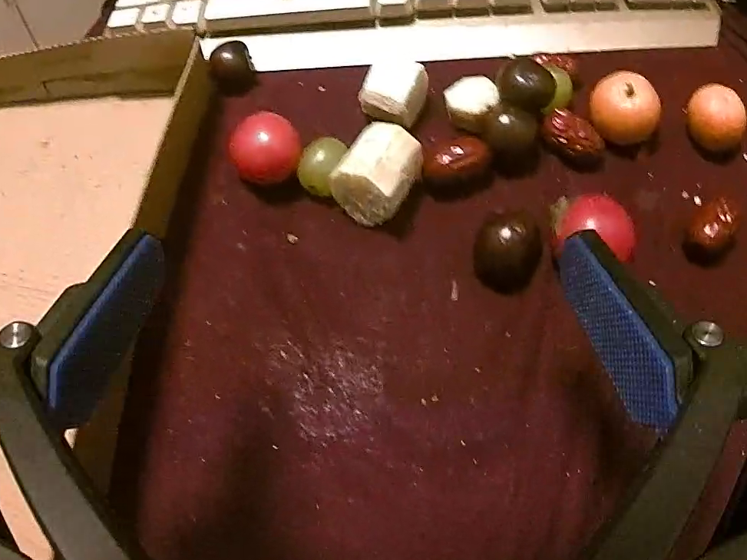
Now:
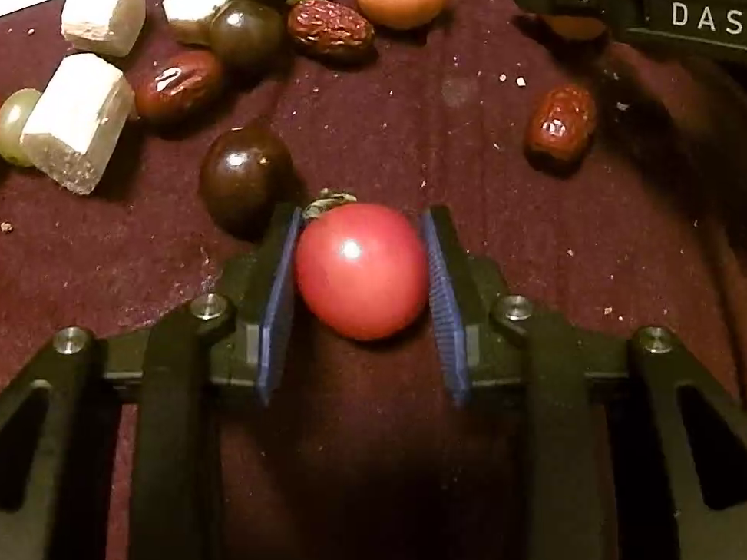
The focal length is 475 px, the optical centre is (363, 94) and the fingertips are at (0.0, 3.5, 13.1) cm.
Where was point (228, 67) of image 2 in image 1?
[493, 154]
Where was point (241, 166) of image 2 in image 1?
[508, 233]
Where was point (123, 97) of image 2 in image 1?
[417, 163]
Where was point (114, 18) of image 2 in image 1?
[409, 98]
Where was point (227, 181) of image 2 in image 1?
[498, 242]
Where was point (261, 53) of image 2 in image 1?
[520, 147]
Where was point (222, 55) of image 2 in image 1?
[491, 144]
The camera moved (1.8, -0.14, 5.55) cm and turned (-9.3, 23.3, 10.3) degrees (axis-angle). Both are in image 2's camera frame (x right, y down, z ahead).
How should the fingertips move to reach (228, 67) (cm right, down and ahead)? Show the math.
Match in image 1: (493, 154)
Lens distortion: too large to triangulate
Depth by eye ≈ 14.7 cm
Right of the camera = (x − centre x) × depth / focal length = (228 − 363) × 14.7 / 475 = -4.2 cm
Down from the camera = (y − centre y) × depth / focal length = (67 − 94) × 14.7 / 475 = -0.8 cm
From the fingertips = (right, down, depth) − fingertips = (-4.2, -0.8, 14.7) − (0.0, 3.5, 13.1) = (-4.2, -4.3, 1.6) cm
Would the fingertips close on that exact spot? no
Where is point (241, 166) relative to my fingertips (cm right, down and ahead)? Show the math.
Match in image 1: (508, 233)
Lens distortion: too large to triangulate
Depth by eye ≈ 11.3 cm
Right of the camera = (x − centre x) × depth / focal length = (241 − 363) × 11.3 / 475 = -2.9 cm
Down from the camera = (y − centre y) × depth / focal length = (166 − 94) × 11.3 / 475 = 1.7 cm
From the fingertips = (right, down, depth) − fingertips = (-2.9, 1.7, 11.3) − (0.0, 3.5, 13.1) = (-2.9, -1.8, -1.8) cm
Would the fingertips close on that exact spot? no
